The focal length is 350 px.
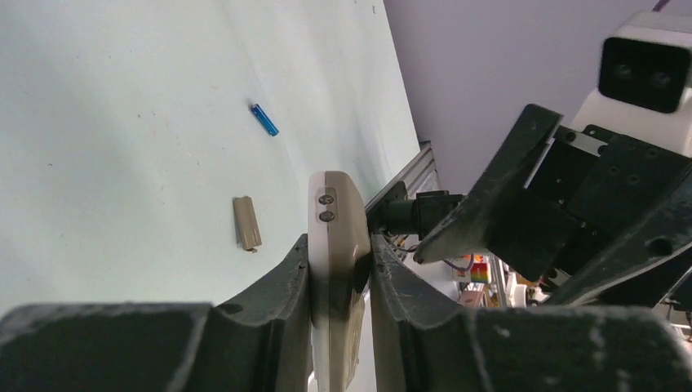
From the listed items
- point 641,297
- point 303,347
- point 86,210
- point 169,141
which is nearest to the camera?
point 303,347

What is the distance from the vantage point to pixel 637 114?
0.634ft

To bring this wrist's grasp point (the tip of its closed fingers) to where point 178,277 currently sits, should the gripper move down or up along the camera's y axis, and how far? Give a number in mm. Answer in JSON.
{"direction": "down", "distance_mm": 55}

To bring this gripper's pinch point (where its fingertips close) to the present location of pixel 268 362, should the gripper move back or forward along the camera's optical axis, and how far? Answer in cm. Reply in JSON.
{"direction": "back", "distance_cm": 9.4}

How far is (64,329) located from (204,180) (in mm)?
342

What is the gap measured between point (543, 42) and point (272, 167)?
582 millimetres

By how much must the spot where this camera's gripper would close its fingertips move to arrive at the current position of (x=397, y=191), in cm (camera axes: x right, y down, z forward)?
(9.6, -2.9, 53.6)

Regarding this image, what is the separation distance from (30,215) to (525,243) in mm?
331

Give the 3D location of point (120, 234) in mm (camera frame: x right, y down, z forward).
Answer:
(-186, 31, 284)

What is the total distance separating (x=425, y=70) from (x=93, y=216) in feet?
2.331

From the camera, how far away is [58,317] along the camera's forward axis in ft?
0.108

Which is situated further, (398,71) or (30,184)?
(398,71)

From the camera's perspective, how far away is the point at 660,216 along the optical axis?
15.8 cm

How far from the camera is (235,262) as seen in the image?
0.375m

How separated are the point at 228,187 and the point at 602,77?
0.331 metres

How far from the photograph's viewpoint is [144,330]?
0.032 m

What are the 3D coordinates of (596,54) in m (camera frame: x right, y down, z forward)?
(0.452, -0.260, 0.635)

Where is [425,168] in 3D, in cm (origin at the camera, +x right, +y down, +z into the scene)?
(18.3, -6.6, 83.9)

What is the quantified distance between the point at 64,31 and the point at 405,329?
337mm

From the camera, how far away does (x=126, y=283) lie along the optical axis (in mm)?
285

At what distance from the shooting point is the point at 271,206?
425 mm

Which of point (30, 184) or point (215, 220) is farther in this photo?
point (215, 220)

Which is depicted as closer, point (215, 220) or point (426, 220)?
point (215, 220)

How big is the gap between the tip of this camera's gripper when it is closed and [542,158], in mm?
151

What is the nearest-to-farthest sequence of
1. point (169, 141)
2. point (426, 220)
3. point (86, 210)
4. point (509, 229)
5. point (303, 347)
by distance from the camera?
point (303, 347)
point (509, 229)
point (86, 210)
point (169, 141)
point (426, 220)

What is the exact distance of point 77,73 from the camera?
267 mm

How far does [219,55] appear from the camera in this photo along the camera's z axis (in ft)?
1.239
